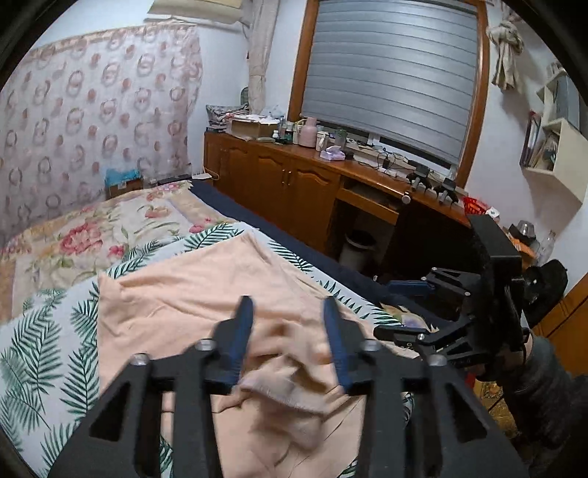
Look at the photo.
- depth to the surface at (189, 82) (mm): 1460
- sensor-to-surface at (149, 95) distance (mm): 1274
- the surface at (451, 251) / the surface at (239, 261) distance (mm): 696
